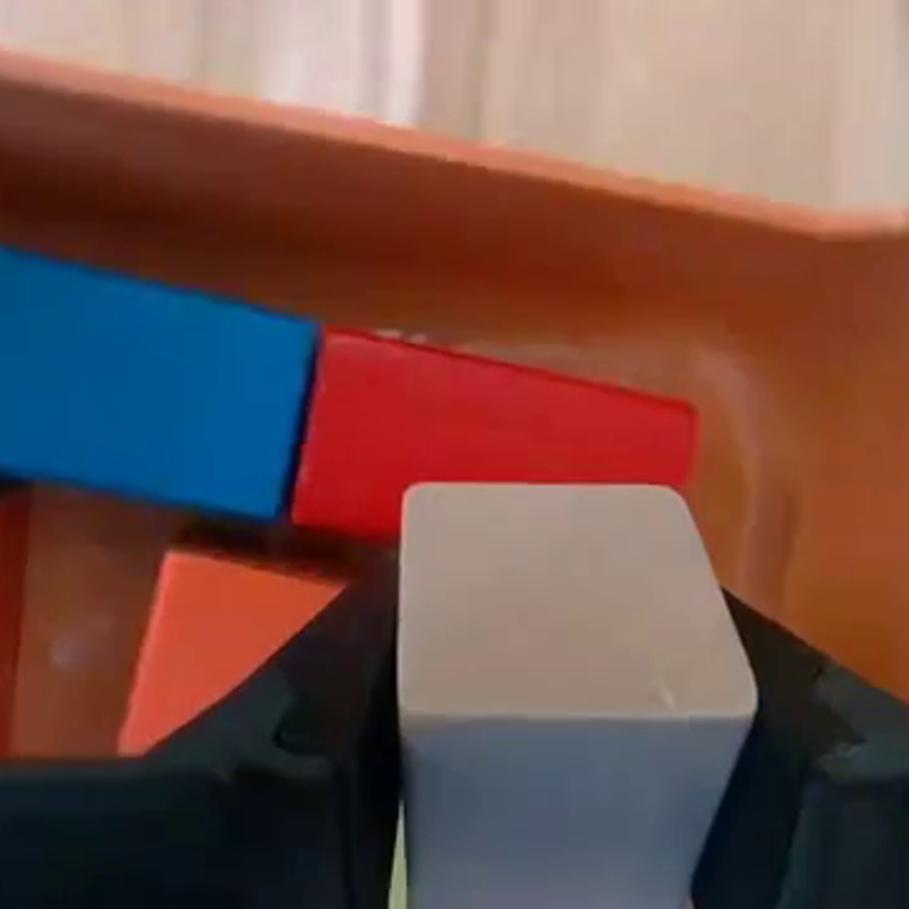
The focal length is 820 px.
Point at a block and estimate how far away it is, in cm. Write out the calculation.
Position in the image: (29, 367)
Opposite edges: (46, 478), (88, 268)
Size in the image = sqrt((88 - 46)^2 + (478 - 268)^2) = 214 px
True size ≈ 2.8 cm
Distance = focal length * true size / size in the image = 820 * 2.8 / 214 = 10.7 cm
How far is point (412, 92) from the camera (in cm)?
15.0
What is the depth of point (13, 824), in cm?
3.5
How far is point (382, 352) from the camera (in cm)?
11.3
